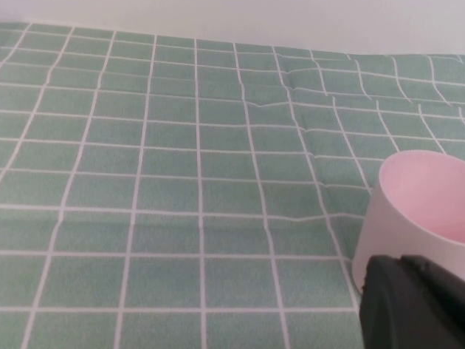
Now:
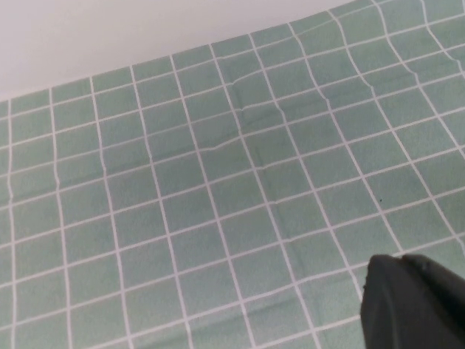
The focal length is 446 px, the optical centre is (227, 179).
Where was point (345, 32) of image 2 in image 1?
[399, 69]
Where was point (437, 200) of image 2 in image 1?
out of view
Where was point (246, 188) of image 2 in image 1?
[286, 139]
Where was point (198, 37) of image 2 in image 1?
[267, 29]
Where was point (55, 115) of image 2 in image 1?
[113, 47]
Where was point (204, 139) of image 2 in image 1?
[253, 97]
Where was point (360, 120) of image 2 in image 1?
[408, 124]
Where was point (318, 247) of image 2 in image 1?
[355, 197]
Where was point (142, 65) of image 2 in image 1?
[206, 39]
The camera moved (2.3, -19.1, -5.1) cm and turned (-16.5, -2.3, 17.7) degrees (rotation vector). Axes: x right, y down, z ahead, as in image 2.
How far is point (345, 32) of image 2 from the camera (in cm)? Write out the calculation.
Same point in image 1: (399, 69)
Lens distortion: small
With the camera's turn undone = (399, 69) rotated by (16.5, 2.3, -17.7) degrees = (376, -145)
Parallax in y = -145 - 32 = -177 px
Pixels from centre = -145 - 179 = -324 px
Depth = (focal length · move down - pixels from centre · move ahead) / parallax = (446 · (-19.1) - (-324) · (-5.1)) / (-177) = (-8518.6 - 1652.4) / (-177) = -10171 / (-177) = 57.5 cm
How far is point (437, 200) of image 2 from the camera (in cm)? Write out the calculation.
Same point in image 1: out of view, so can't triangulate
Depth ≈ 42.0 cm
